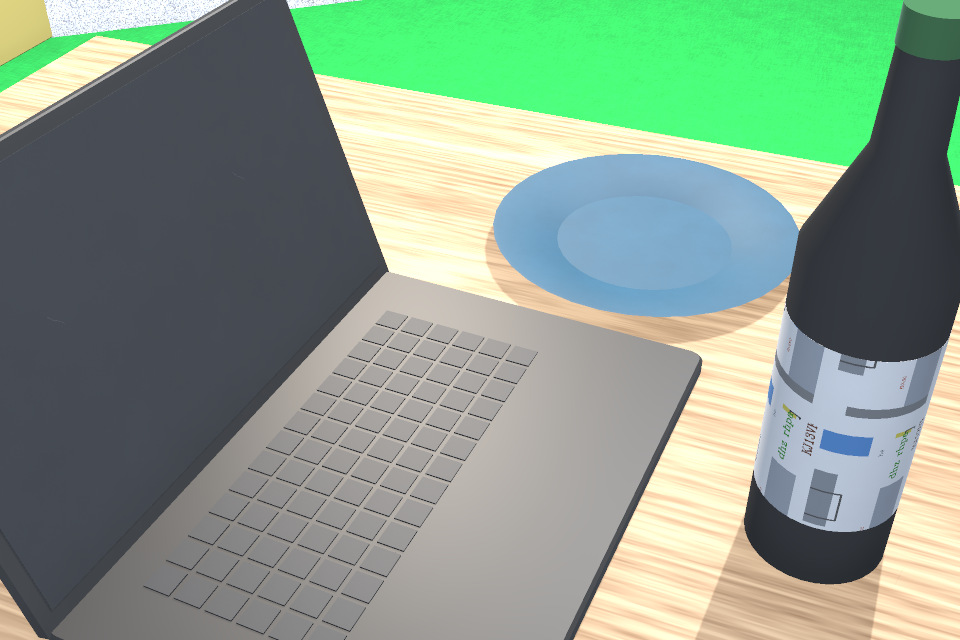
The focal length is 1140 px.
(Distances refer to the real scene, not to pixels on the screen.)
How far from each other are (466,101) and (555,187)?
19.5 cm

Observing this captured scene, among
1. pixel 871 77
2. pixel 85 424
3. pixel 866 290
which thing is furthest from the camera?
pixel 871 77

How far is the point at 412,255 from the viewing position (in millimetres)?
855

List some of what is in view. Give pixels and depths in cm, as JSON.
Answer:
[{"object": "bottle", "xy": [865, 324], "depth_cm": 50.2}]

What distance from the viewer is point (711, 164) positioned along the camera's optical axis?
96.5cm

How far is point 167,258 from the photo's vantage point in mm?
634

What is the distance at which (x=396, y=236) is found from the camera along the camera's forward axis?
0.877m

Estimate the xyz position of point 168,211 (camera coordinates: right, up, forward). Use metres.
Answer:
(-0.173, 0.060, 0.635)

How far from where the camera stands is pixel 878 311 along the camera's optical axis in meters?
0.496

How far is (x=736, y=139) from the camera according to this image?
267.7 centimetres

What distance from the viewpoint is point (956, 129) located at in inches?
106.79

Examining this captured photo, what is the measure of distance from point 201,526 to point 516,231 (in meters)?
0.348

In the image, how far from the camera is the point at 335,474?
65.0 centimetres

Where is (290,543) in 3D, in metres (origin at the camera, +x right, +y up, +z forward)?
(-0.101, -0.119, 0.609)

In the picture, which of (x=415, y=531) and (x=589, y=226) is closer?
(x=415, y=531)

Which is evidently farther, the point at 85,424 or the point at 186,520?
the point at 186,520

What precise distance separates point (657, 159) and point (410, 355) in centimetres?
31.9

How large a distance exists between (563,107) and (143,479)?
7.598 feet
